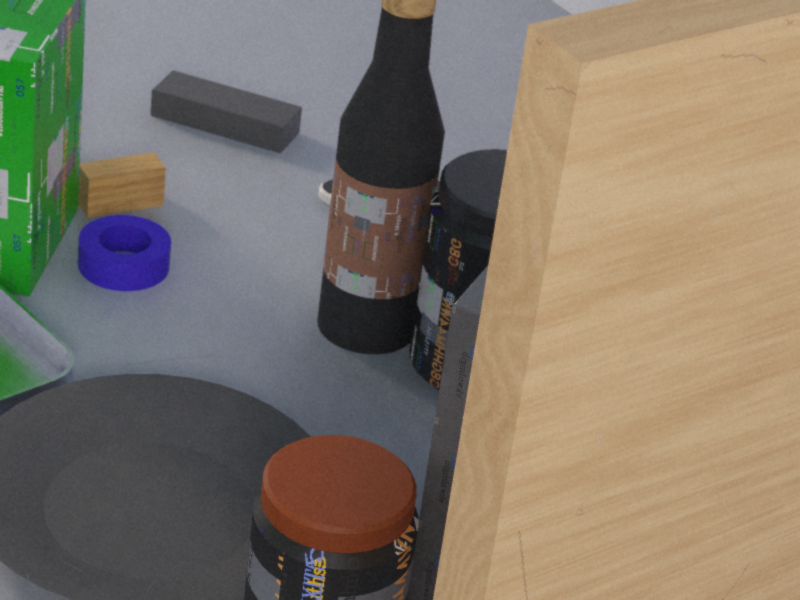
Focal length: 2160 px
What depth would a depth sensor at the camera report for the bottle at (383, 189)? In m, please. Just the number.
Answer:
1.21
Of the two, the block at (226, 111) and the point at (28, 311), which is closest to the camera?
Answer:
point at (28, 311)
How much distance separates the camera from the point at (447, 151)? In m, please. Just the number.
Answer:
1.48
